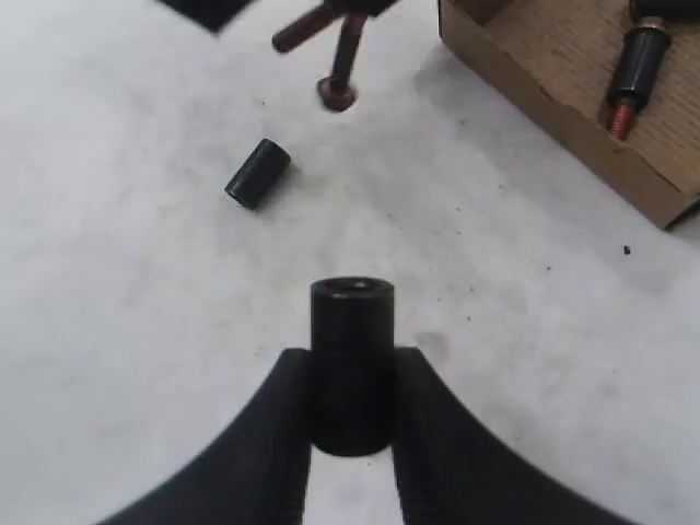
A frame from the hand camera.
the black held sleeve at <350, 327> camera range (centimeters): 10.9
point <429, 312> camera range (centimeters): 24.6
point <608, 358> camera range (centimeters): 22.7
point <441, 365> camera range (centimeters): 23.8
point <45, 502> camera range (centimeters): 24.9
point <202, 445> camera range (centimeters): 24.5
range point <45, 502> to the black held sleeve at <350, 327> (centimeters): 22.4
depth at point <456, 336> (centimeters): 24.1
